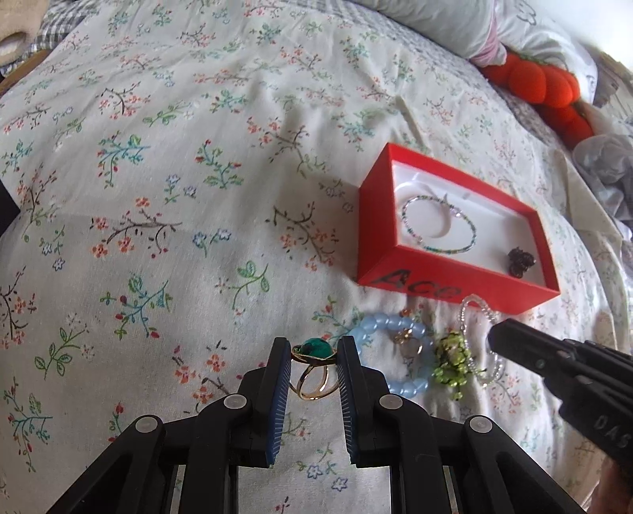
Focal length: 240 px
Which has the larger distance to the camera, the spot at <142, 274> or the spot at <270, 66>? The spot at <270, 66>.
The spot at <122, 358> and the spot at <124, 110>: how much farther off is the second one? About 6.3 cm.
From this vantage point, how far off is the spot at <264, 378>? About 8.8 cm.
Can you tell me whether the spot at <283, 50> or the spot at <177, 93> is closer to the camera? The spot at <177, 93>.
